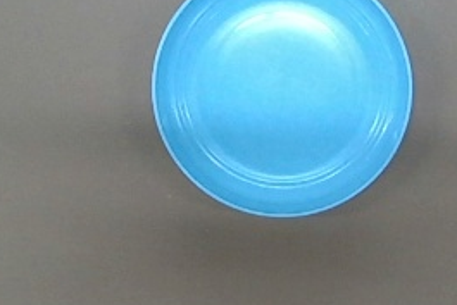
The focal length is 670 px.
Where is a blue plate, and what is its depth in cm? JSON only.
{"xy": [280, 74], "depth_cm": 52.7}
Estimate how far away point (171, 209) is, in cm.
55.4
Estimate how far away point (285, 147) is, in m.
0.533
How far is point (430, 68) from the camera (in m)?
0.522
